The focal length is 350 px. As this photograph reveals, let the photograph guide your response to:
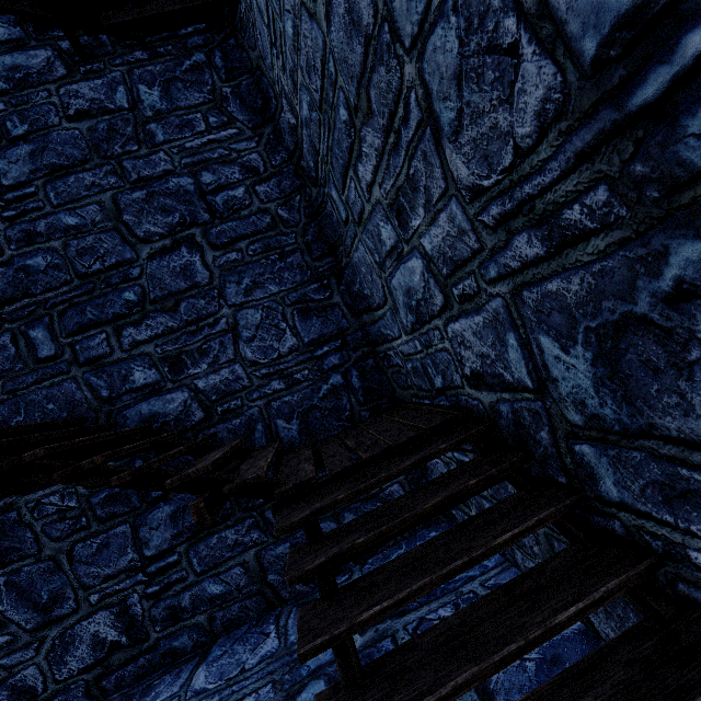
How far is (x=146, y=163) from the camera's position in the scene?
483 cm

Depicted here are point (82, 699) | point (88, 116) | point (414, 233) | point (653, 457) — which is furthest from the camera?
point (88, 116)

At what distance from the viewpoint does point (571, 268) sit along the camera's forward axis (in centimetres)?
147

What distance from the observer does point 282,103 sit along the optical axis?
15.5 ft

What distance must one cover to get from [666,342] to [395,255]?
2198mm

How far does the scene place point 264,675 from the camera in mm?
3404

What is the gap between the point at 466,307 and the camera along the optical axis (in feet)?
7.77

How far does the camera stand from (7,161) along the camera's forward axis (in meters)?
4.59

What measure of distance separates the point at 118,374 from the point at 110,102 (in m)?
3.78

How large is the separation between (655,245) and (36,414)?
5900 mm

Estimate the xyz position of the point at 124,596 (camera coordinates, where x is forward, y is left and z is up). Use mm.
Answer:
(4211, 2717, -2954)

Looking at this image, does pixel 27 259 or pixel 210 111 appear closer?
pixel 27 259

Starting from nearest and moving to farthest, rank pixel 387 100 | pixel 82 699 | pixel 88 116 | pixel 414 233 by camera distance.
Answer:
1. pixel 387 100
2. pixel 414 233
3. pixel 82 699
4. pixel 88 116

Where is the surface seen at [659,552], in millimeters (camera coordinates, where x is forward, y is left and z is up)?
(1621, -1431, -935)

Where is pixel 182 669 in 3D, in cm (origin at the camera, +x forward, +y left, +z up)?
(401, 192, -365)

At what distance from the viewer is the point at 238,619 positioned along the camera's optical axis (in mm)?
4348

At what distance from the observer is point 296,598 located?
445 cm

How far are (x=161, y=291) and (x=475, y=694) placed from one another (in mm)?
5141

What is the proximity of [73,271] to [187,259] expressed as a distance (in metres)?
1.41

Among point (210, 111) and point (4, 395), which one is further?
point (210, 111)

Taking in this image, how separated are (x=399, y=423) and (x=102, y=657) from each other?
14.8 feet

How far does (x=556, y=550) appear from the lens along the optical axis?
2506 mm

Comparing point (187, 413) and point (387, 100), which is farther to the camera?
point (187, 413)
